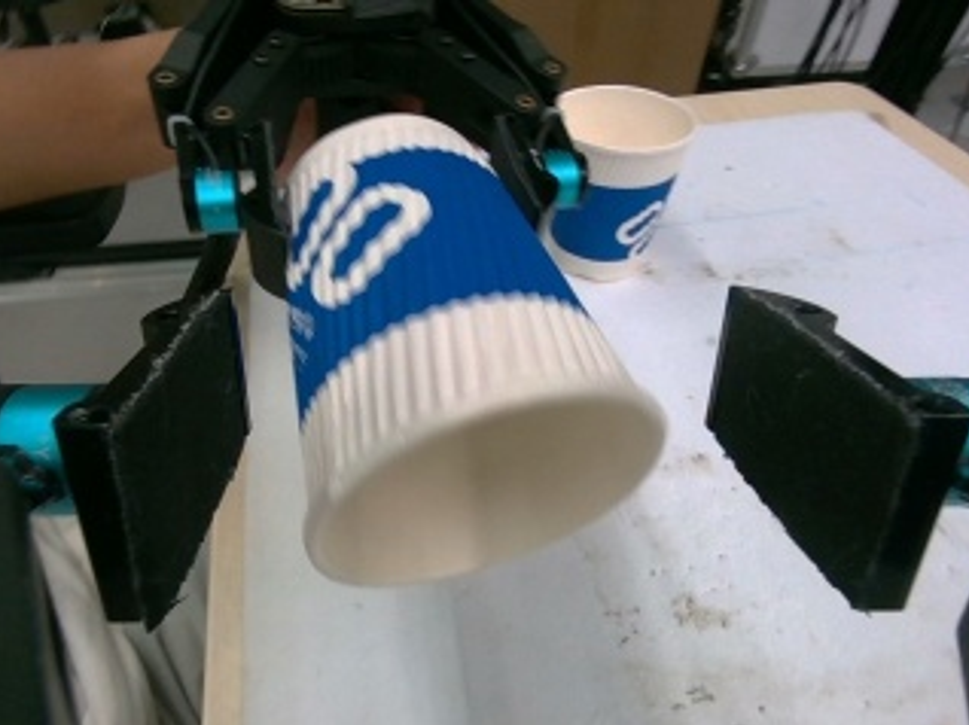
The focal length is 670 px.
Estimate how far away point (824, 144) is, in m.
0.523
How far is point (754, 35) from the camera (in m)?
1.829
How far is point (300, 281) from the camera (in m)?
0.136
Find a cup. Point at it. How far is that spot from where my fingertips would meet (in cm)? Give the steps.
Where the fingertips would meet: at (478, 402), depth ≈ 11.2 cm
Cup: at (522, 385), depth ≈ 9.9 cm
Ahead = object depth − fingertip depth = 9.9 − 11.2 = -1.3 cm
Right of the fingertips ≈ 0.5 cm
Down from the fingertips ≈ -0.3 cm
Total distance = √(ahead² + right² + down²) = √((-1.3)² + 0.5² + (-0.3)²) = 1.4 cm
